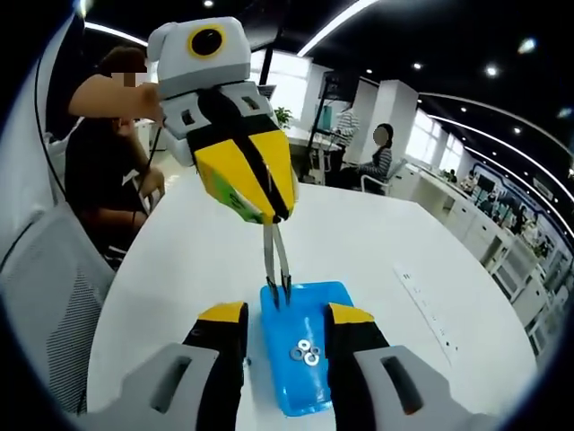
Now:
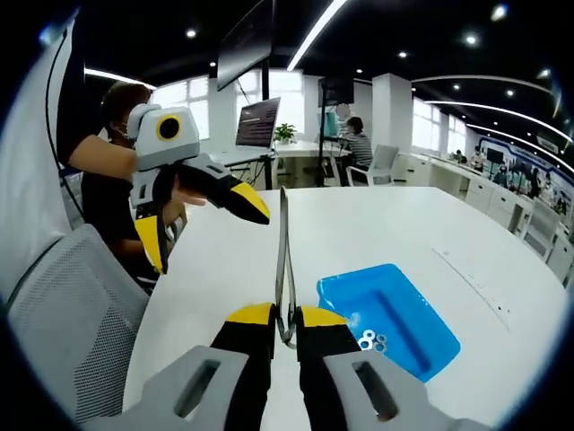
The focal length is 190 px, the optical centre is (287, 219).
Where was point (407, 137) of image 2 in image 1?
[402, 145]
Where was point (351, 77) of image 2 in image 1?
[358, 75]
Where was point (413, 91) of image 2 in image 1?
[419, 102]
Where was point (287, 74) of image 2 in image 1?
[296, 59]
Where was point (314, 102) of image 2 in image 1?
[315, 92]
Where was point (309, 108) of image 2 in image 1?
[310, 97]
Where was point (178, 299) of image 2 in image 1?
[140, 280]
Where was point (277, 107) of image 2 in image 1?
[272, 91]
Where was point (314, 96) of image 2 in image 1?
[316, 86]
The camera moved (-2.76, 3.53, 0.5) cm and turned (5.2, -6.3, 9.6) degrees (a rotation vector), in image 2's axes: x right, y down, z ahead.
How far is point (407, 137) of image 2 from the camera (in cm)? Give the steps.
Match in image 1: (402, 145)
Lens distortion: too large to triangulate
Depth ~ 340.8 cm
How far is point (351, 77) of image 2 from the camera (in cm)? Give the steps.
Match in image 1: (358, 75)
Lens distortion: too large to triangulate
Depth ~ 132.2 cm
